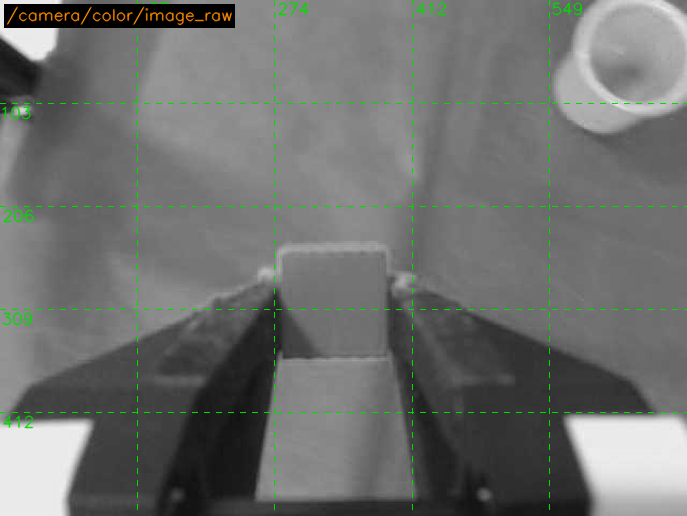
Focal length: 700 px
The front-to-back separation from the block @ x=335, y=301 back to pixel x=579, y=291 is twenty-four centimetres.
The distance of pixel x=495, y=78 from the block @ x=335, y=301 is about twenty-nine centimetres.
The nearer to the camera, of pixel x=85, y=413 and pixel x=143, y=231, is pixel x=85, y=413.
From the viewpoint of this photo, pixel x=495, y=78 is forty centimetres away.
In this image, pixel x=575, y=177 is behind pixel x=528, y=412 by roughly thirty-two centimetres.
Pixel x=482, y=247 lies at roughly forty centimetres from the camera.
